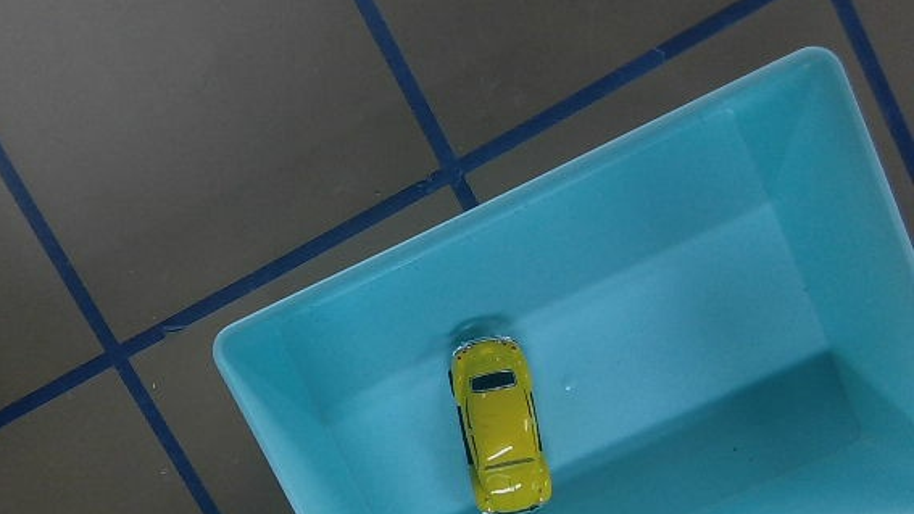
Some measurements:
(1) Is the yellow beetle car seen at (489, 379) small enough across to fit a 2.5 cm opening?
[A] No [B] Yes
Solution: [A] No
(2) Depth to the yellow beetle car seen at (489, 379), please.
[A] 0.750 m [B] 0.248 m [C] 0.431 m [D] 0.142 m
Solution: [C] 0.431 m
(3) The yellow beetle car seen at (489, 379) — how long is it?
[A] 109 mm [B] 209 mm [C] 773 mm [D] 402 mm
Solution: [A] 109 mm
